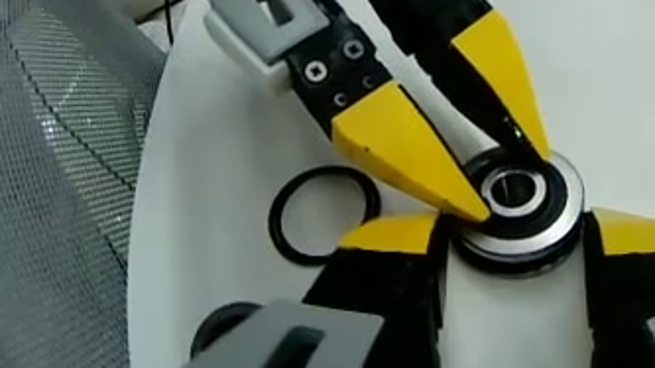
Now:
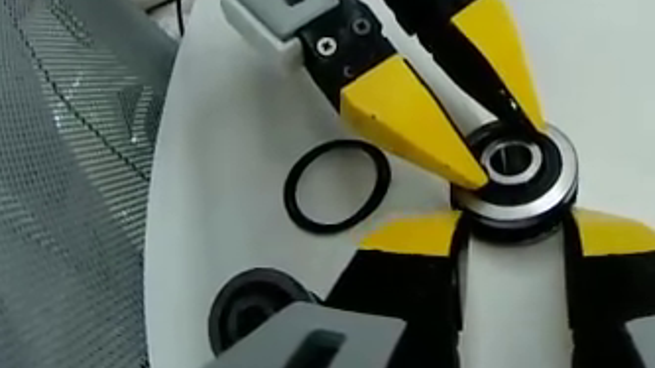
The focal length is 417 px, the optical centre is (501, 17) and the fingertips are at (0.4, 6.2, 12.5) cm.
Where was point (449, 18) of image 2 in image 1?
[449, 40]
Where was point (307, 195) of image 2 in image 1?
[294, 224]
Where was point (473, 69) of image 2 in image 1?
[474, 93]
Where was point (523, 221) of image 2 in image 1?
[526, 255]
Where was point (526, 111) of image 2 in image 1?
[530, 139]
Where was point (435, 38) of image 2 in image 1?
[434, 60]
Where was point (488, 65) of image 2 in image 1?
[490, 90]
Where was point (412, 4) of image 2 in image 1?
[409, 23]
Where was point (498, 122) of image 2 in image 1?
[500, 149]
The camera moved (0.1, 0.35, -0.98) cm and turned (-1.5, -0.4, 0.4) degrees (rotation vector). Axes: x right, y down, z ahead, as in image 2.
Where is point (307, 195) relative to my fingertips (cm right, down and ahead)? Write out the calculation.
In image 1: (294, 224)
Lens distortion: too large to triangulate
Depth by eye ≈ 14.2 cm
Right of the camera ≈ -7.7 cm
Down from the camera ≈ 7.1 cm
Offset = (right, down, depth) − fingertips = (-7.7, 7.1, 14.2) − (0.4, 6.2, 12.5) = (-8.1, 0.9, 1.7) cm
Between the fingers? no
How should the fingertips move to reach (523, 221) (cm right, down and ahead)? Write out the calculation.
In image 1: (526, 255)
Lens distortion: too large to triangulate
Depth by eye ≈ 11.3 cm
Right of the camera ≈ 0.6 cm
Down from the camera ≈ 6.0 cm
Offset = (right, down, depth) − fingertips = (0.6, 6.0, 11.3) − (0.4, 6.2, 12.5) = (0.2, -0.2, -1.2) cm
Between the fingers? yes
